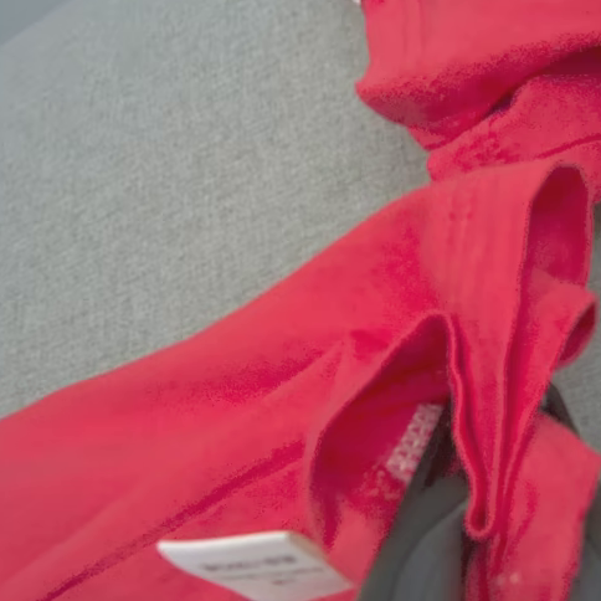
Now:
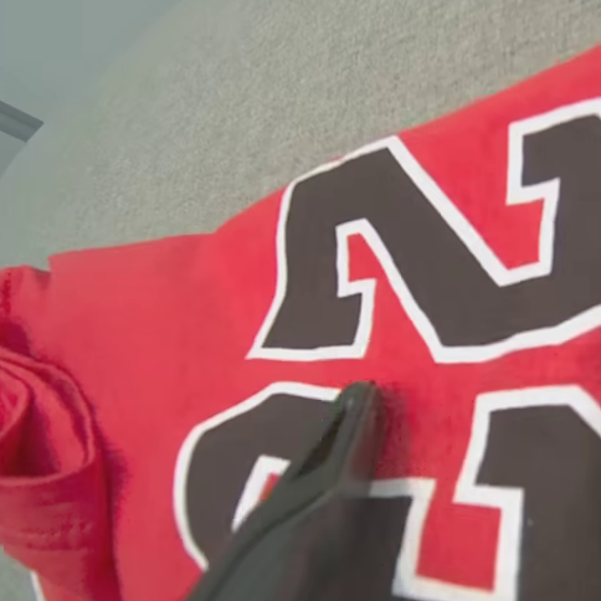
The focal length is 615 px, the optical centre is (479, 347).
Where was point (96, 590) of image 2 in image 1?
out of view
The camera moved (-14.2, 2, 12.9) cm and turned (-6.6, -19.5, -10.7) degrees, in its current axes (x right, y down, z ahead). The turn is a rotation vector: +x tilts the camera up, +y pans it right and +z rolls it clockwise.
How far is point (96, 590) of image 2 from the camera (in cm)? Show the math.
Match in image 1: out of view, so can't triangulate
Depth ≈ 15.6 cm
